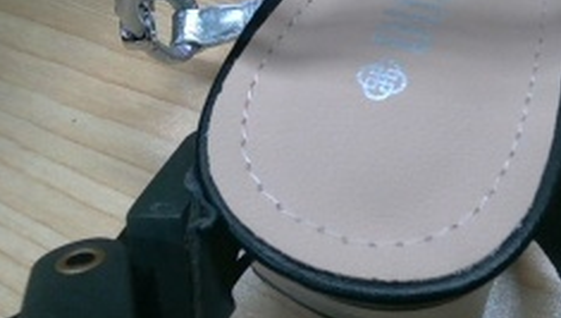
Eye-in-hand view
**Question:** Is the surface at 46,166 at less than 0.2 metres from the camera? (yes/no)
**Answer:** yes

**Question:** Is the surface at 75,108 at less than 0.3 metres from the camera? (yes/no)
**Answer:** yes

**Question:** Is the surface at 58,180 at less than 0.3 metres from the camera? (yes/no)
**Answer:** yes

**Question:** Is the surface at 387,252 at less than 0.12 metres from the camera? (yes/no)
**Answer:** yes

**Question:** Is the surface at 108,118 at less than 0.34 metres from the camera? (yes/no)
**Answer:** yes

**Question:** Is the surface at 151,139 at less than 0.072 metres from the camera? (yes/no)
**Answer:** no

